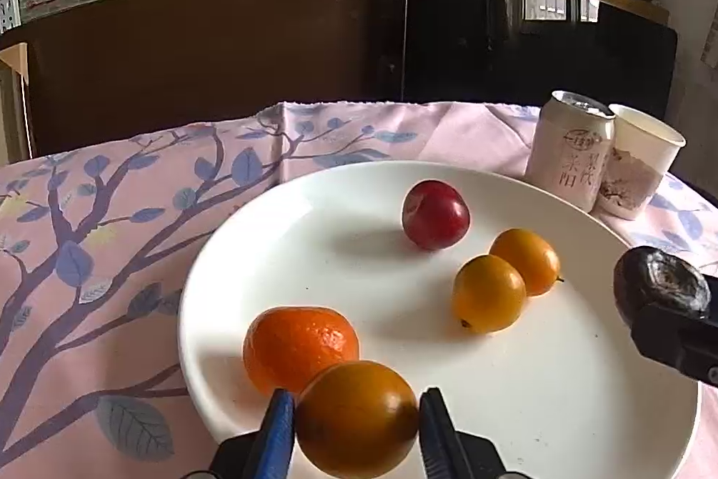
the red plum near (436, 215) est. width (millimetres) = 39
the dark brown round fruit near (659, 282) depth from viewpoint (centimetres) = 13
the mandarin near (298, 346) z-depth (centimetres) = 15
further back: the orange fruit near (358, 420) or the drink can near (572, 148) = drink can
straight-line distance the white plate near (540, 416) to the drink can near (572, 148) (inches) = 8
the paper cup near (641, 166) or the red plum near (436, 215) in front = red plum
